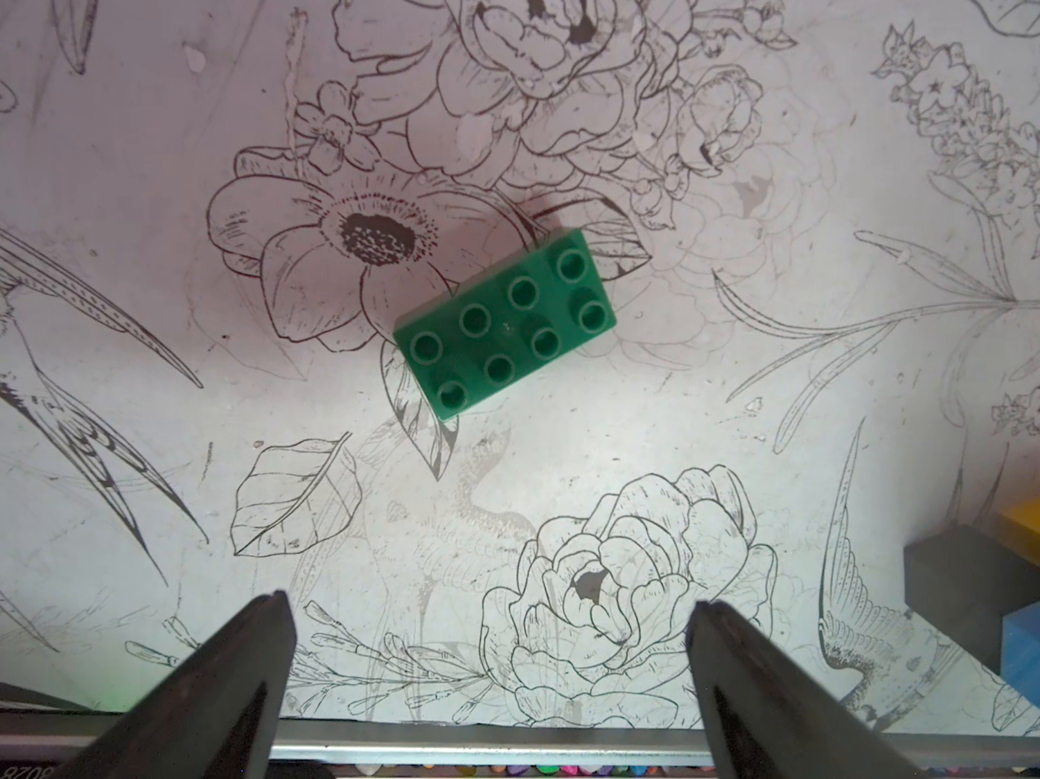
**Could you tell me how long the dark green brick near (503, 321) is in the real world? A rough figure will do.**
6 cm

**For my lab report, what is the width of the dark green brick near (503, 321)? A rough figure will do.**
3 cm

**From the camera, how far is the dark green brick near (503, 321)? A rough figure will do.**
14 cm

